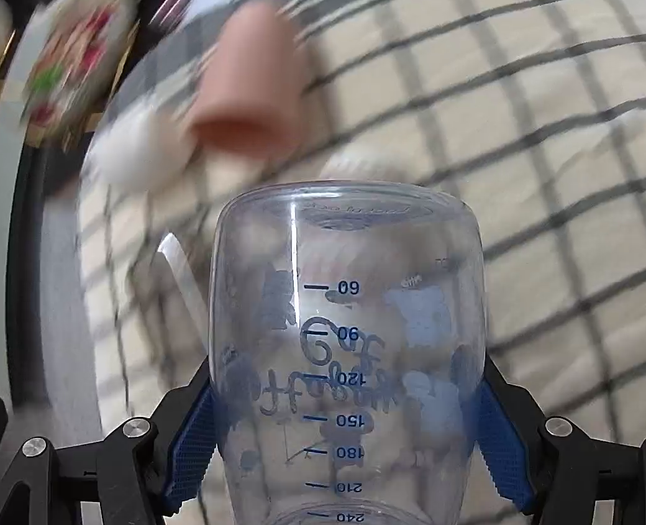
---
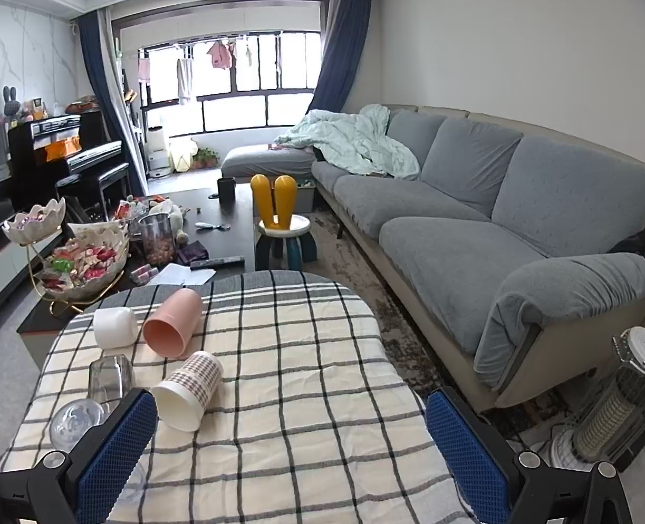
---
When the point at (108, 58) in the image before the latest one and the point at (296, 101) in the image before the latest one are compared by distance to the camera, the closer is the point at (296, 101) in the image before the latest one.
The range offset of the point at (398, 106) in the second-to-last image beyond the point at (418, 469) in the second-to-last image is 15.3cm.
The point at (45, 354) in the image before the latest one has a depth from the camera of 119.4cm.
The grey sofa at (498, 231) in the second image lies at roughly 124.1cm from the camera.
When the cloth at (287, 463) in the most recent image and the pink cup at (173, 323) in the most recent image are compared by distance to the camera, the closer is the cloth.
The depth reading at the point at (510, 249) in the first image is 19.6cm.
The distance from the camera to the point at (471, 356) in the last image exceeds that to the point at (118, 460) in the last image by 69.8cm.
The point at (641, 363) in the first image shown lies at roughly 15.3cm from the camera.
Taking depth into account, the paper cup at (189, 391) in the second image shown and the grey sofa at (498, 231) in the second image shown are 131.8cm apart.
